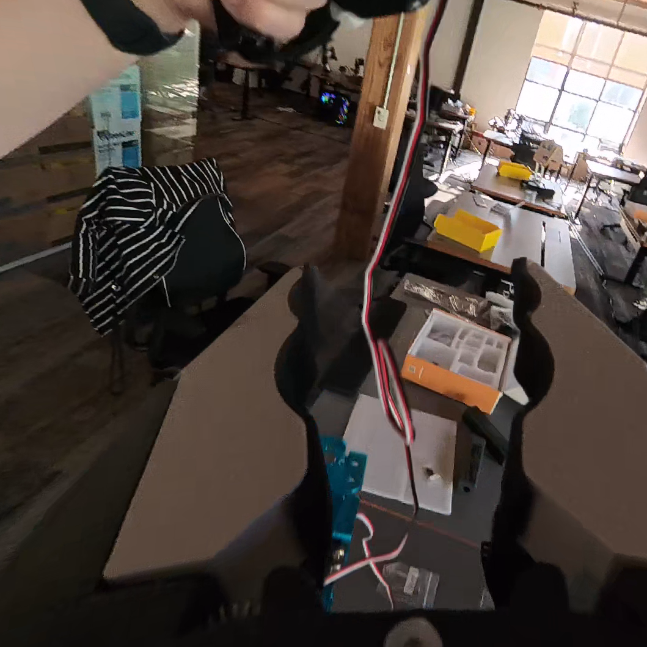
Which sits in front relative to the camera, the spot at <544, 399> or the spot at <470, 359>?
spot at <544, 399>
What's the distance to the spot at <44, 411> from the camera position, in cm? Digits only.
218.1
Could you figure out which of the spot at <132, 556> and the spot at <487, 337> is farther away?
spot at <487, 337>
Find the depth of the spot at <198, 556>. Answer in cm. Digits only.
6.8
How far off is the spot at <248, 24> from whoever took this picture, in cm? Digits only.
24.1
